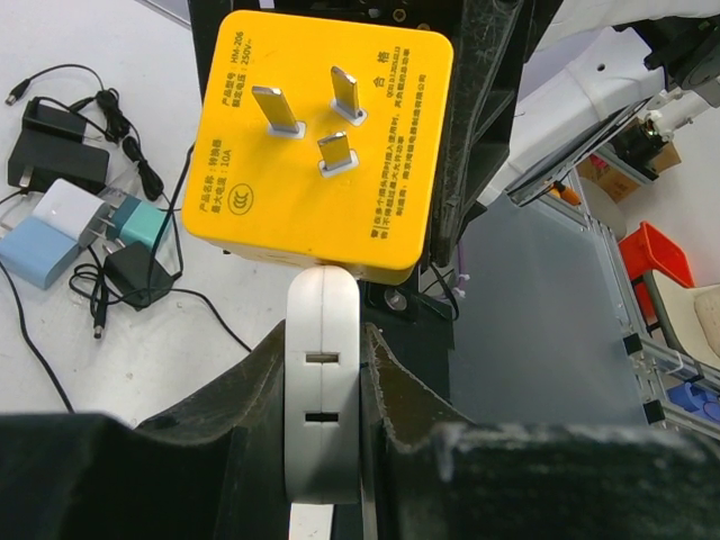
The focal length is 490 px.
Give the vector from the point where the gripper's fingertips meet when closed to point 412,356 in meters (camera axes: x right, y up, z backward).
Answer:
(0.068, -0.078, -0.397)

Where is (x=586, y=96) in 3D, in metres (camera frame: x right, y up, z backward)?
(0.204, 0.156, -0.442)

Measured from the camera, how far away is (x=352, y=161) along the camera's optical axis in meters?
0.115

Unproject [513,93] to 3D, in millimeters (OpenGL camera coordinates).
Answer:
(56, 64, -179)

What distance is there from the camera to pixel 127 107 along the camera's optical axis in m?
0.523

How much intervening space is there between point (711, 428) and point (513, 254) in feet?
1.368

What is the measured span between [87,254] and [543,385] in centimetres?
56.1

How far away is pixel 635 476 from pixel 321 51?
114mm

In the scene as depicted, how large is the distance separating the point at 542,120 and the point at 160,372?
409 millimetres

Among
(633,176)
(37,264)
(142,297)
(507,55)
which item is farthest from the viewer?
(633,176)

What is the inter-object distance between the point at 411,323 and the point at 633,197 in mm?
2740

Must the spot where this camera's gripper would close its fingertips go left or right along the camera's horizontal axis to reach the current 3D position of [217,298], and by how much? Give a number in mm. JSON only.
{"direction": "left", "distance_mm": 126}

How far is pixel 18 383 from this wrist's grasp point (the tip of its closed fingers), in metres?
0.307

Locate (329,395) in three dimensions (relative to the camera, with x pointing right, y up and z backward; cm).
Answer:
(-0.7, -2.9, -11.2)

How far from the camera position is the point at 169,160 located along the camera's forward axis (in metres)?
0.516

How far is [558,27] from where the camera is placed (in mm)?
306

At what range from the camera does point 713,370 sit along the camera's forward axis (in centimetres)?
88.6

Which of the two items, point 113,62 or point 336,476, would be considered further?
point 113,62

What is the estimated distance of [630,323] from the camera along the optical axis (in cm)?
85.2

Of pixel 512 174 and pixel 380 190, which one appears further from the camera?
pixel 512 174

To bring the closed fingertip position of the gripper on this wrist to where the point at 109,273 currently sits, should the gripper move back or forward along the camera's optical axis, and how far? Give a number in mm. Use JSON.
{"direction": "forward", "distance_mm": 255}

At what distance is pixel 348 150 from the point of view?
0.112 m

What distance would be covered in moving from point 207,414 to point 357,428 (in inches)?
1.72

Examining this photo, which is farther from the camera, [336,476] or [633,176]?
[633,176]

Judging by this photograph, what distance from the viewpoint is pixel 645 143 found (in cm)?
137.2

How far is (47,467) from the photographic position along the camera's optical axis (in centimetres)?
3.3

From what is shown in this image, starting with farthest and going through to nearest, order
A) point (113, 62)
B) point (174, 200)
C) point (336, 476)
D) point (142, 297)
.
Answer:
point (113, 62) > point (174, 200) > point (142, 297) > point (336, 476)
